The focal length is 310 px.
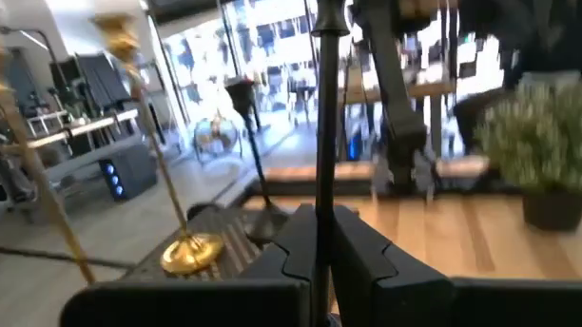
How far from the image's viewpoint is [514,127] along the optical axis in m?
0.435

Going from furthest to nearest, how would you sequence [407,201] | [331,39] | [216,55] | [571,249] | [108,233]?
1. [216,55]
2. [108,233]
3. [407,201]
4. [571,249]
5. [331,39]

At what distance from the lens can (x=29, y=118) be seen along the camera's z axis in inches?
121.06

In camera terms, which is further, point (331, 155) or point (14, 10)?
point (14, 10)

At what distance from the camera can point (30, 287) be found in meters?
2.124

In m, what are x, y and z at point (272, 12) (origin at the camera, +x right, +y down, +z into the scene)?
(-0.264, -2.153, 4.403)

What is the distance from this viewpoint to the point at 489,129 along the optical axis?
0.485 metres

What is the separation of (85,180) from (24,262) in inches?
49.76

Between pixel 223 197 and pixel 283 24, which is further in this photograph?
pixel 283 24

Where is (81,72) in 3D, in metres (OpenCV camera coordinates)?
(-2.341, -1.014, 3.443)

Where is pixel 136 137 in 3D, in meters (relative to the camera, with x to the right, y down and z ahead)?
(-1.825, -0.309, 3.648)

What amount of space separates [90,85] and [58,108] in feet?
1.527

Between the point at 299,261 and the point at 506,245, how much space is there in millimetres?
536

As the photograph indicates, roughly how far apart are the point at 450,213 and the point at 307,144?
11.259 feet

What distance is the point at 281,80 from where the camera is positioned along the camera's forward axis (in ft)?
15.471

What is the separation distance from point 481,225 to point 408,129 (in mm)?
215

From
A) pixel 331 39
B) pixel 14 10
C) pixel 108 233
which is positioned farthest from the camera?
pixel 14 10

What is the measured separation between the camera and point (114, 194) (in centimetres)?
328.9

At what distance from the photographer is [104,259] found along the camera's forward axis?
229.0cm

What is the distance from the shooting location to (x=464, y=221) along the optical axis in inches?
21.57

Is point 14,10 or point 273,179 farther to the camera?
point 14,10

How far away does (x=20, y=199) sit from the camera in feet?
10.068

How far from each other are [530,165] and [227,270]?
0.416 metres
